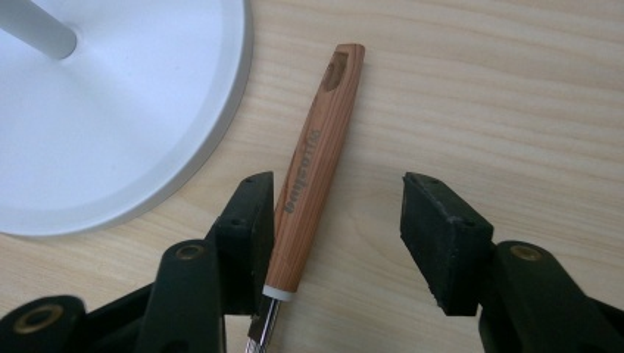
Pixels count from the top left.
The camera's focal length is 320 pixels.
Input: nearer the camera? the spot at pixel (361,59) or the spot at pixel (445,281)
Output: the spot at pixel (445,281)
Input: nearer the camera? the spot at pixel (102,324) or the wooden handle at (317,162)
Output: the spot at pixel (102,324)
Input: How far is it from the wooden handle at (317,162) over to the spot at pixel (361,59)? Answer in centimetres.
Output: roughly 5.5 centimeters
